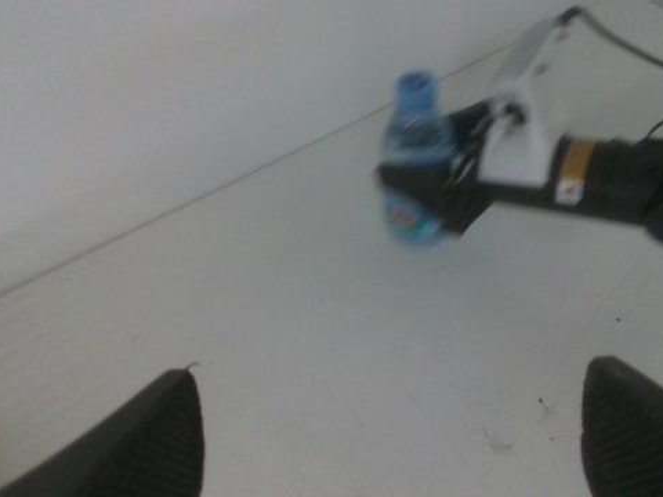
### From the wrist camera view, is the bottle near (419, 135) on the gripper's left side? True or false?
false

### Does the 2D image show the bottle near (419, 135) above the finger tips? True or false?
True.

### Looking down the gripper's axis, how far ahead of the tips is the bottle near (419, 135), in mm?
Estimated 374 mm.

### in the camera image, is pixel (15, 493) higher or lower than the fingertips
In the camera image, pixel (15, 493) appears lower than the fingertips.

